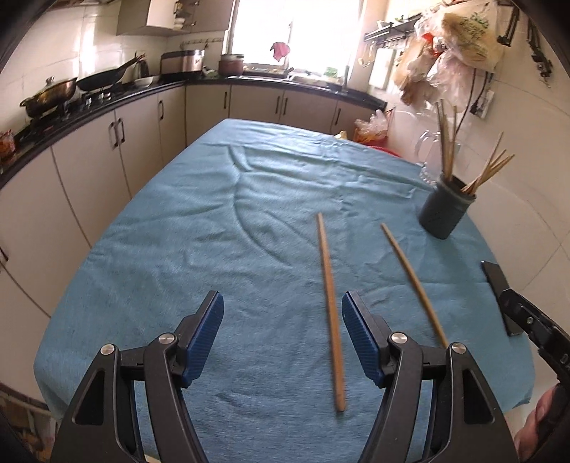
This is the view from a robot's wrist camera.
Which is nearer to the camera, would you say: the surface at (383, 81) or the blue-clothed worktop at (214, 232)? The blue-clothed worktop at (214, 232).
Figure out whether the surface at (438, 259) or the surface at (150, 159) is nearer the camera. The surface at (438, 259).
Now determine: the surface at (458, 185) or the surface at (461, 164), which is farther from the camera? The surface at (461, 164).
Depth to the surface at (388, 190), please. 0.405 m.
